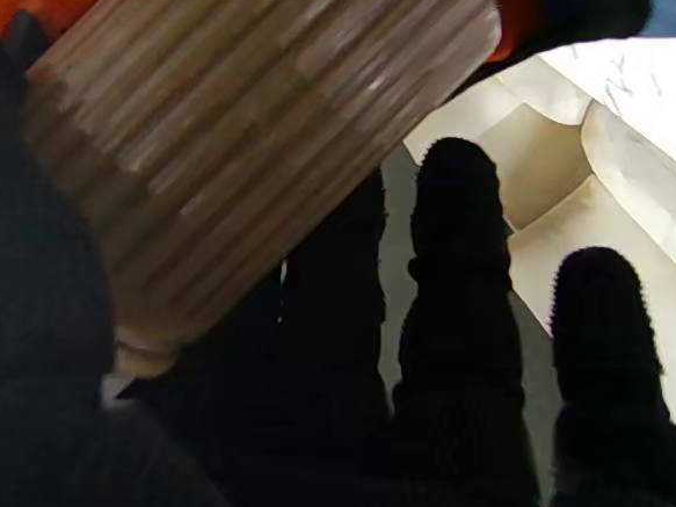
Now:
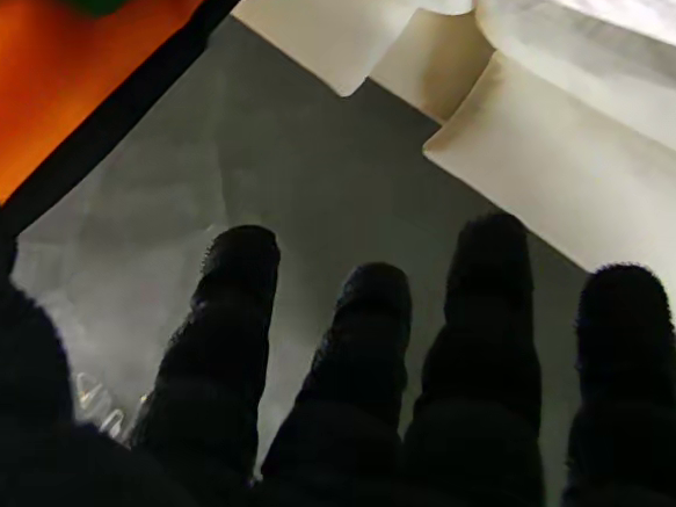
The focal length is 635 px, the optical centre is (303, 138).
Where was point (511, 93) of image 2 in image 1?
[597, 224]
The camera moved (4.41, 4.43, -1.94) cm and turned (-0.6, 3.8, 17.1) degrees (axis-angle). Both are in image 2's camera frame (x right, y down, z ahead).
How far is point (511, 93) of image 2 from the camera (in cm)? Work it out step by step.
Same point in image 1: (597, 224)
Lens distortion: small
Corrected for the turn = (597, 224) rotated by (0.6, -3.8, -17.1) degrees = (558, 134)
Parallax in x = 558 − 511 = 47 px
Pixels from centre = 558 − 303 = 255 px
Depth = (focal length × move right − pixels from centre × move ahead) / parallax = (635 × 4.41 − 255 × (-1.94)) / 47 = (2800.35 − (-494.7)) / 47 = 3295.05 / 47 = 70.1 cm
